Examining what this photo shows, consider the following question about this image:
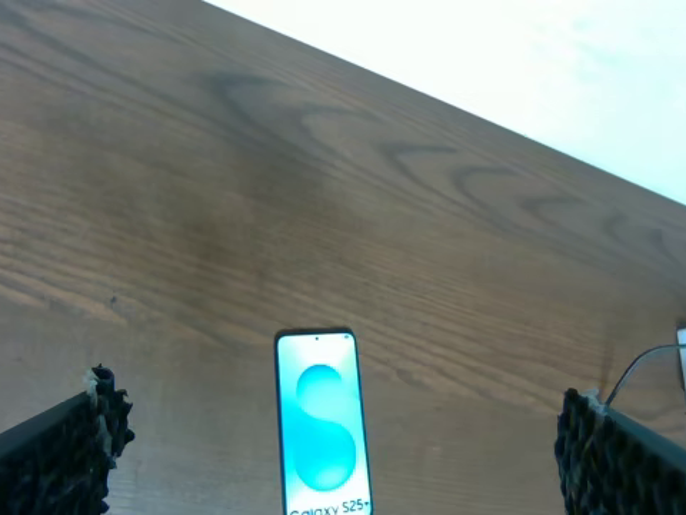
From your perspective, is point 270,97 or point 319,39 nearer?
point 270,97

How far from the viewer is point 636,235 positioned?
0.640m

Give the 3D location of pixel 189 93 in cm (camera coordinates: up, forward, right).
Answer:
(16.1, 45.6, -15.1)

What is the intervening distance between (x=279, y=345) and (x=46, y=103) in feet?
0.959

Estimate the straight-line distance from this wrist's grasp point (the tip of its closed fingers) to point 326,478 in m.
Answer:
0.322

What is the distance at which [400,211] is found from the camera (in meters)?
0.504

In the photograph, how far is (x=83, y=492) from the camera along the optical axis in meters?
0.087

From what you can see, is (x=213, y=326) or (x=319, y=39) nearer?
(x=213, y=326)

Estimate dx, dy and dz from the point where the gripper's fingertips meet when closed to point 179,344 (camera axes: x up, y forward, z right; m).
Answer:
(-0.037, 0.285, -0.133)

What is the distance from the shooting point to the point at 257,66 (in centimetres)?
49.5

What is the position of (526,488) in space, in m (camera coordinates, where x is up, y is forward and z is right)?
(-0.228, 0.454, 0.181)

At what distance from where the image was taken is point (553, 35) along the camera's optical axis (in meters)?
0.473

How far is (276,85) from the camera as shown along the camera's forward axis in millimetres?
497

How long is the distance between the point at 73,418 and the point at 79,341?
1.028 feet

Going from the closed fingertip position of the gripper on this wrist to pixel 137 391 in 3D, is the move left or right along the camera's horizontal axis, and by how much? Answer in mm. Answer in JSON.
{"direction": "left", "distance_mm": 158}

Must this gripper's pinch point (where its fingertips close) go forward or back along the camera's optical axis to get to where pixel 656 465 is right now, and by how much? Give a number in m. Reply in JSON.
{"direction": "back", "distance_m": 0.025}

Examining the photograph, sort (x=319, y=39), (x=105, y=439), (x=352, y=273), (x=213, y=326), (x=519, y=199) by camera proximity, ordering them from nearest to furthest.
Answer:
1. (x=105, y=439)
2. (x=213, y=326)
3. (x=352, y=273)
4. (x=319, y=39)
5. (x=519, y=199)

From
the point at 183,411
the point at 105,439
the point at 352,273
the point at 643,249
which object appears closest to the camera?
the point at 105,439

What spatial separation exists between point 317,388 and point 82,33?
0.395 m

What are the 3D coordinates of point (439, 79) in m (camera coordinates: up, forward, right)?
(0.212, 0.551, 0.115)

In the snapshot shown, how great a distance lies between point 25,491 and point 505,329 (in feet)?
1.610

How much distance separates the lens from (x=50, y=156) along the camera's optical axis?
390 mm

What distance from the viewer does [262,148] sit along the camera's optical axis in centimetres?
46.6

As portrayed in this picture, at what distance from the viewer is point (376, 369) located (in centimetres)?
43.6

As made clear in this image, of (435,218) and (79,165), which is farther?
(435,218)

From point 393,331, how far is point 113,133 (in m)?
0.317

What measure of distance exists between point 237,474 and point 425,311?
232 mm
